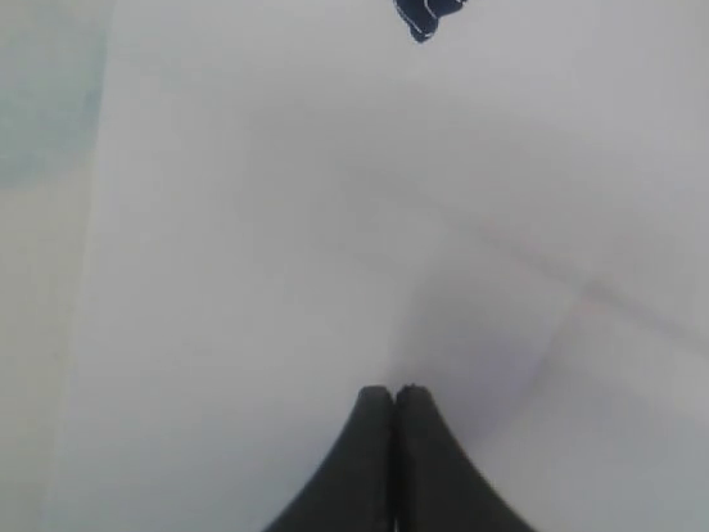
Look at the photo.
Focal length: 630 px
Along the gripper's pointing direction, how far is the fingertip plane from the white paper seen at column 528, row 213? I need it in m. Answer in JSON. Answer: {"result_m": 0.040}
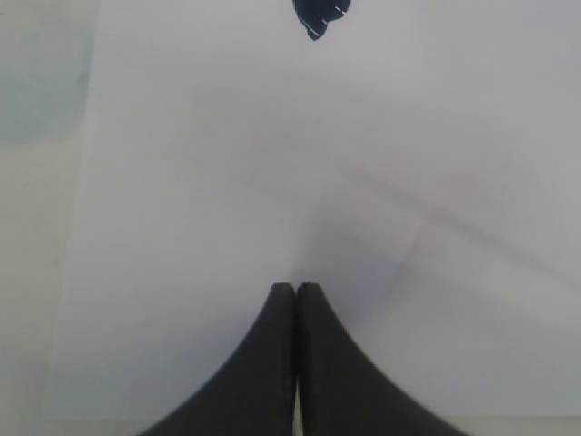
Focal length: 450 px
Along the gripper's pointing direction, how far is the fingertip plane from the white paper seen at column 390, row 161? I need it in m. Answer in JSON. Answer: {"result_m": 0.040}
